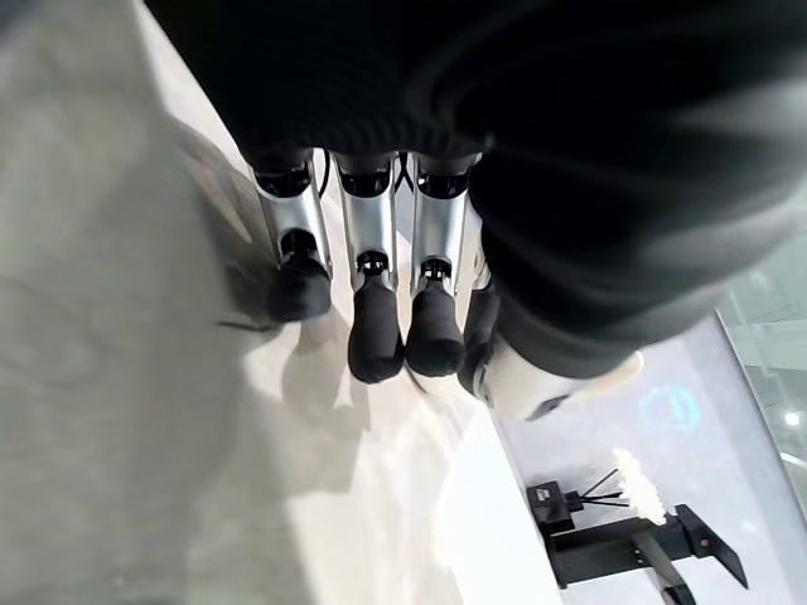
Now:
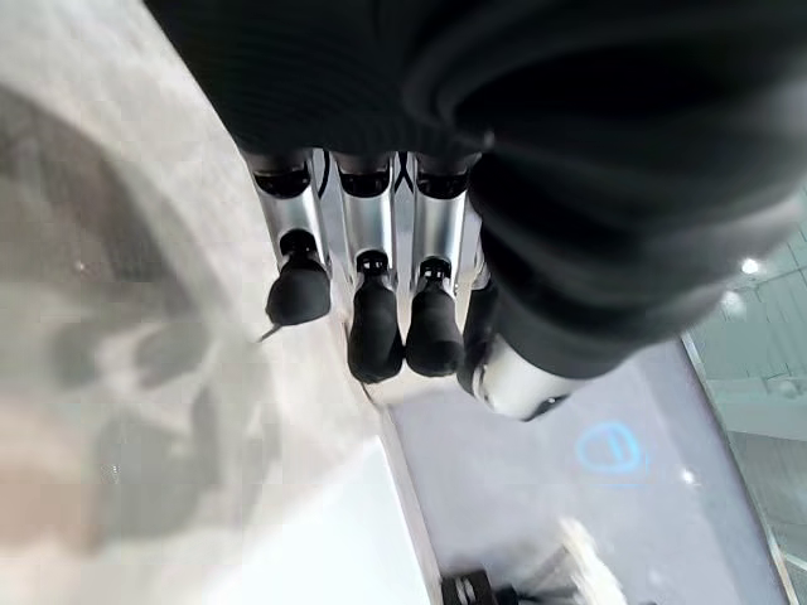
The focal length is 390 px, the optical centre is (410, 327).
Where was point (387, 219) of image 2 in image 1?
on the gripper
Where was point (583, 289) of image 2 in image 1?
on the gripper
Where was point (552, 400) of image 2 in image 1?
on the gripper
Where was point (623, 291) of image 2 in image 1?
on the gripper
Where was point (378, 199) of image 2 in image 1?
on the gripper
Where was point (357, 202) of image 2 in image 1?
on the gripper
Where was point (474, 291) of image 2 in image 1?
on the gripper
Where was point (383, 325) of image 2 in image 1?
on the gripper
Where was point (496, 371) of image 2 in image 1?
on the gripper
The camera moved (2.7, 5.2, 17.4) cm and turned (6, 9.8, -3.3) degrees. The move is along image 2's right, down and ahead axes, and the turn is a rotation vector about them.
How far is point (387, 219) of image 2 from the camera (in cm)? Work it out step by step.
Match in image 1: it moves with the camera, so can't triangulate
Depth: about 14.5 cm
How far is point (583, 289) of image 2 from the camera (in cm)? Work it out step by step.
Match in image 1: it moves with the camera, so can't triangulate
Depth: about 6.7 cm
